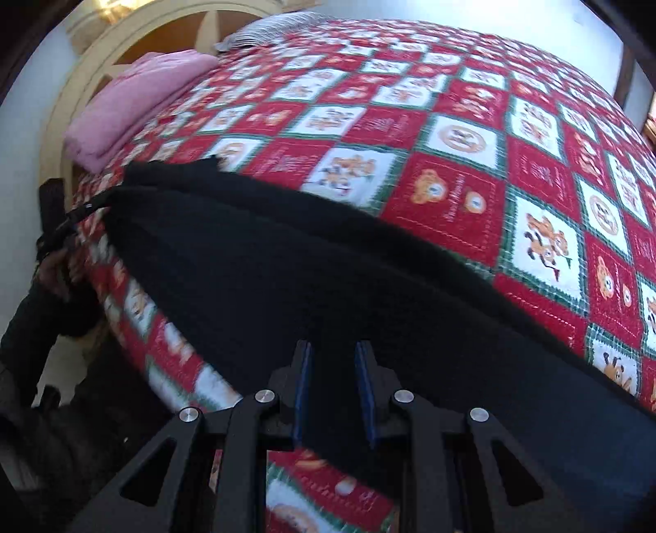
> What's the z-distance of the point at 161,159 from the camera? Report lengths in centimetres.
The depth is 33.2 cm.
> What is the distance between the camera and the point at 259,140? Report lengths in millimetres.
Roughly 276 mm.
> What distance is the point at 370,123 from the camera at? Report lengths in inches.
Looks like 9.9 in.
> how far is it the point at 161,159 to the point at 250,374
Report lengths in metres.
Just about 0.406 m.
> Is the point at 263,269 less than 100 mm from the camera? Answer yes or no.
no
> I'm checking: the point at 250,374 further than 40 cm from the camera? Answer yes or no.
no
